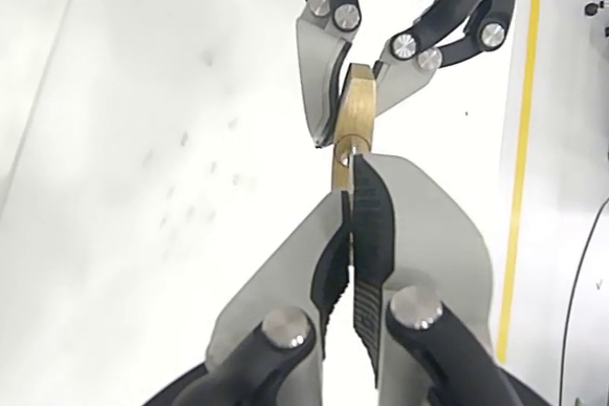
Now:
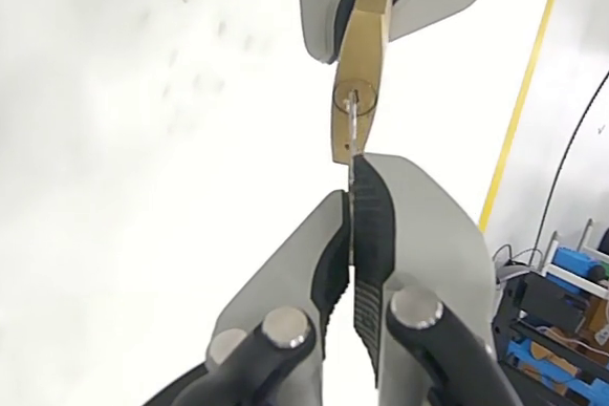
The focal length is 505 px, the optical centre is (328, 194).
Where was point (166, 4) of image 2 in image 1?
[167, 147]
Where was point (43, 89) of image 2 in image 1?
[59, 215]
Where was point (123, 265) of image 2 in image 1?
[118, 391]
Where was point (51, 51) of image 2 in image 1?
[70, 183]
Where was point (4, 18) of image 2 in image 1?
[34, 155]
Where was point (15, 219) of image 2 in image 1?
[20, 336]
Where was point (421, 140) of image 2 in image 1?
hidden
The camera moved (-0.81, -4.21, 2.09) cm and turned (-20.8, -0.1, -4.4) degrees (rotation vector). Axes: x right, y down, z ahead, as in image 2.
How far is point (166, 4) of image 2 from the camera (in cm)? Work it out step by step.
Match in image 1: (167, 147)
Lens distortion: small
Corrected for the turn = (167, 147) rotated by (20.8, 0.1, 4.4) degrees = (162, -68)
Shift in y = -68 - 4 = -72 px
Pixels from centre = -68 - 194 = -262 px
Depth = (focal length * move down - pixels from centre * move ahead) / shift = (505 * (-4.21) - (-262) * 2.09) / (-72) = (-2126.05 - (-547.58)) / (-72) = -1578.47 / (-72) = 21.9 cm
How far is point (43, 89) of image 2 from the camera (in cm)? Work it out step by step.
Match in image 1: (59, 215)
Lens distortion: too large to triangulate
Depth by eye ~ 20.7 cm
